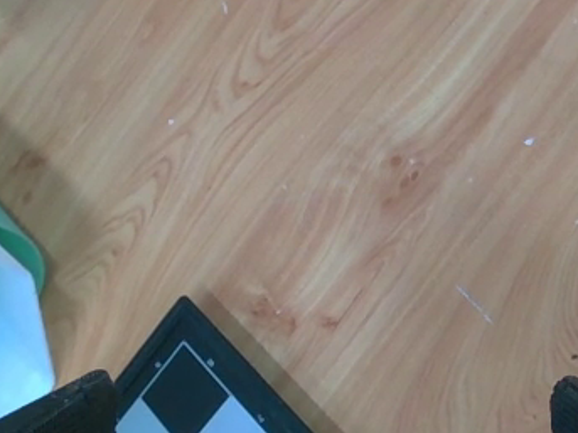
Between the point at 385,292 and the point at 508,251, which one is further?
the point at 385,292

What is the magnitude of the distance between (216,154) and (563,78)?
168mm

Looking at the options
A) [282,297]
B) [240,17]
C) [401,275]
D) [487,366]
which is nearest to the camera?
[487,366]

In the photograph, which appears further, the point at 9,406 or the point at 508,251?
the point at 9,406

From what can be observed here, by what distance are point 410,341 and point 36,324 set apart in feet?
0.606

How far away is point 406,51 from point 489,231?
9.2 centimetres

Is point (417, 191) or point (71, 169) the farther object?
point (71, 169)

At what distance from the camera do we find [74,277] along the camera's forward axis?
0.400 metres

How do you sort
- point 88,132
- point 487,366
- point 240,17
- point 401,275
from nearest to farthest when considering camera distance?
point 487,366 < point 401,275 < point 240,17 < point 88,132

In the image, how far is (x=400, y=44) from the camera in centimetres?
33.8

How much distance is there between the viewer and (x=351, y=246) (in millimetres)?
329

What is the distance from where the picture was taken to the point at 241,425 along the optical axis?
0.314m

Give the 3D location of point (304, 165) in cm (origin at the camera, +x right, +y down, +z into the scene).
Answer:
(0.8, -2.3, 34.8)

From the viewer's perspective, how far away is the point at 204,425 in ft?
1.058

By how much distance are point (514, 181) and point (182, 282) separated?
16.8cm

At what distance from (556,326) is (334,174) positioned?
0.397 ft

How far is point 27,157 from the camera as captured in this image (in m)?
0.432

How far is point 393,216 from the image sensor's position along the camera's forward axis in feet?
1.059

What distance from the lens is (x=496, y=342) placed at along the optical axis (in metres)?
0.291

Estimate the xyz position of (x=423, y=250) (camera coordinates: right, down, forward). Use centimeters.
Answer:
(5.9, 1.5, 31.4)

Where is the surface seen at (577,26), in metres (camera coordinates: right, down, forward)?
(0.119, -0.078, 0.302)

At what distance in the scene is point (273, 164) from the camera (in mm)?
356

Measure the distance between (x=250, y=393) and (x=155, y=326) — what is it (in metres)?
0.077
